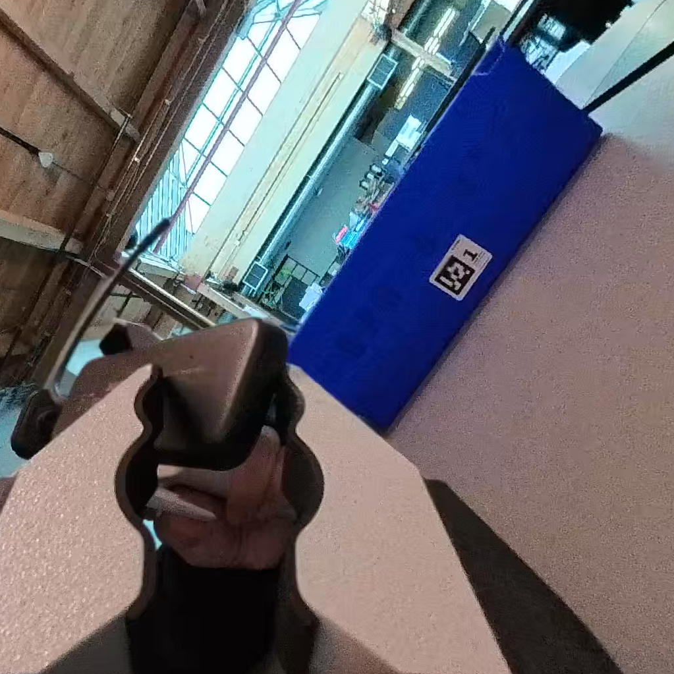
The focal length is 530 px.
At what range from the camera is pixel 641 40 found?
556mm

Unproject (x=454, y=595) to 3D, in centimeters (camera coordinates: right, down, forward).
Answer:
(1.5, 3.6, 7.3)

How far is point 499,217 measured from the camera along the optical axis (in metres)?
0.449

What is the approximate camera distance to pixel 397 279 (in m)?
0.435

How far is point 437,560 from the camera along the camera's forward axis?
79 mm

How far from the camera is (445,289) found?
1.455 feet

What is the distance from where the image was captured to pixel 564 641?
7.0 centimetres

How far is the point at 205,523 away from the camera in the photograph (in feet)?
0.829

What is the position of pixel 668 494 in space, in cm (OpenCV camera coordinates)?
(8.5, 4.5, 16.0)

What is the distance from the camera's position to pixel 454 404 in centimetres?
34.8

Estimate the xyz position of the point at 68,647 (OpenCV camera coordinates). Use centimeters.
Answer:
(-3.2, 3.8, 5.4)

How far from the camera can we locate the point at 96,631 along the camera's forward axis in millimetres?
57
